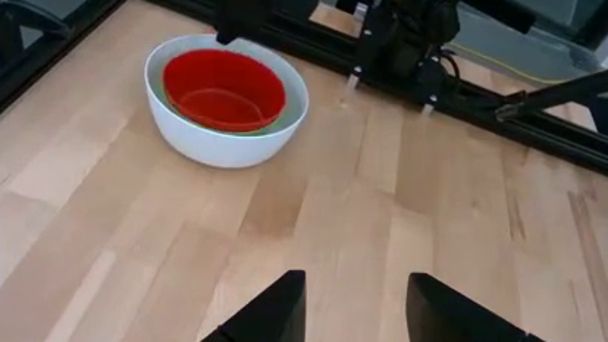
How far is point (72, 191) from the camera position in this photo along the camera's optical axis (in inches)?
15.85

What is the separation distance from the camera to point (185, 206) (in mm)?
425

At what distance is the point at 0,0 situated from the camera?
494 millimetres

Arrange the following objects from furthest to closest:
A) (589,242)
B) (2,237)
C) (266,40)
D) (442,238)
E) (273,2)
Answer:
1. (266,40)
2. (589,242)
3. (442,238)
4. (273,2)
5. (2,237)

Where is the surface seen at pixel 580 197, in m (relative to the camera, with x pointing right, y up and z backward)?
(0.366, -0.035, -0.618)

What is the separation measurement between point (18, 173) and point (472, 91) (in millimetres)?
563

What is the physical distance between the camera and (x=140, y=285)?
14.20 inches

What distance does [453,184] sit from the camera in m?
0.558

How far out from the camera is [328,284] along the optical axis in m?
0.411

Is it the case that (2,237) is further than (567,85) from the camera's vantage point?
No

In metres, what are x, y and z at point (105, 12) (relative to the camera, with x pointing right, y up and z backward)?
(-0.237, 0.188, -0.585)

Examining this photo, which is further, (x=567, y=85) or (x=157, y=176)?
(x=567, y=85)

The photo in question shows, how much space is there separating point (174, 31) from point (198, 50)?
132 mm

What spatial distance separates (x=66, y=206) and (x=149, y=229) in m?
0.069

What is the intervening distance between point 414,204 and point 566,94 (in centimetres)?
26.7

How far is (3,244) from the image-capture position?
0.353m

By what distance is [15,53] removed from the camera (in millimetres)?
510

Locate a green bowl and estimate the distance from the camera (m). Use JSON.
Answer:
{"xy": [270, 122], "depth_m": 0.476}
